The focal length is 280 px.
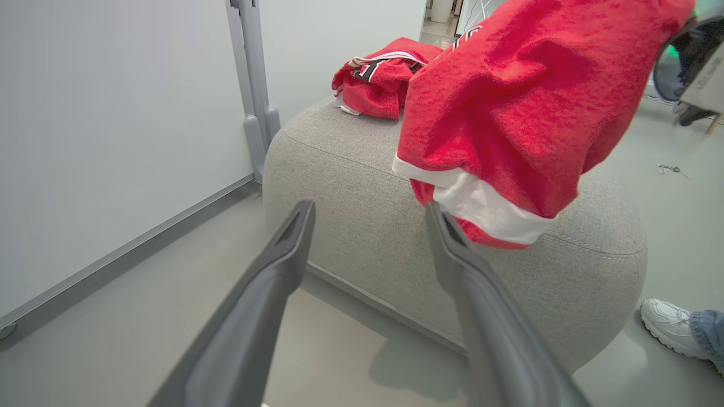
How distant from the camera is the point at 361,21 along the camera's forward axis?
913mm

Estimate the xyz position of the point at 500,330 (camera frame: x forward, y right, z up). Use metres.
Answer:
(0.062, 0.031, -0.031)

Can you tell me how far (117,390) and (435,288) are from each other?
1.685ft

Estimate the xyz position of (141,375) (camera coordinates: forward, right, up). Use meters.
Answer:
(0.417, -0.359, -0.295)

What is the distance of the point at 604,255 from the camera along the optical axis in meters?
0.29

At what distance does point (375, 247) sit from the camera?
383 millimetres

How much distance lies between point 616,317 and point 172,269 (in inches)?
29.65

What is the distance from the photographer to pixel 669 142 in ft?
4.65

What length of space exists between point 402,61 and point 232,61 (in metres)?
0.41

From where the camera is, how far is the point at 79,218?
17.46 inches

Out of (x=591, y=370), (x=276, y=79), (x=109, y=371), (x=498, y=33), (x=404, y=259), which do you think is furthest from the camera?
(x=276, y=79)

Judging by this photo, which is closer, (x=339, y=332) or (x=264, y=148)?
(x=339, y=332)

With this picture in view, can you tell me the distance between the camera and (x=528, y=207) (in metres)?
0.18

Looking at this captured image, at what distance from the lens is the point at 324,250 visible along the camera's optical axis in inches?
17.54

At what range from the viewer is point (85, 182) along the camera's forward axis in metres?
0.43

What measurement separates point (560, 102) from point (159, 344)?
0.64 metres

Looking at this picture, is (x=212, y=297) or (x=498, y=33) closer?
(x=498, y=33)

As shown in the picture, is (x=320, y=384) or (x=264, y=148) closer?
(x=320, y=384)

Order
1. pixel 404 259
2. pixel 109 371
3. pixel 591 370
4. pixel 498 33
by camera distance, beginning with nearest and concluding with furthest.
1. pixel 498 33
2. pixel 404 259
3. pixel 109 371
4. pixel 591 370

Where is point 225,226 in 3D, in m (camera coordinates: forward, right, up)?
(0.690, -0.348, -0.085)

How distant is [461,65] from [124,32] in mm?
530

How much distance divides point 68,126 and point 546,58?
0.60 meters

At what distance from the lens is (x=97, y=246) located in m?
0.48
